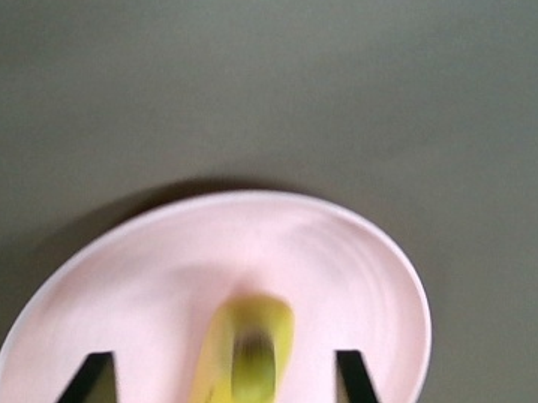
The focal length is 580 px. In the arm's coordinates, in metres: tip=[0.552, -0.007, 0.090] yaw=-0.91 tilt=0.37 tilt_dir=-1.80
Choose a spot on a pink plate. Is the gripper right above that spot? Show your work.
Pink plate: at (137, 297)
Going straight down, the gripper lands at: (187, 237)
Gap right in the picture ≈ -0.022 m
Gap up in the picture ≈ -0.027 m
Picture right, in the arm's axes = (cos(yaw), sin(yaw)) = (cos(-0.91), sin(-0.91)) = (0.614, -0.790)
Picture up, in the arm's axes = (-sin(yaw), cos(yaw)) = (0.790, 0.614)
Move = gap right × picture right + gap up × picture up = -0.022 × (0.614, -0.790) + (-0.027) × (0.790, 0.614) = (-0.035, 0.001) m
Target = tip + move = (0.552, -0.007) + (-0.035, 0.001) = (0.517, -0.006) m
Distance to move = √((-0.035)² + 0.001²) = 0.035 m
Lined up (within 0.02 m)? 0.035 ≥ 0.02, so no
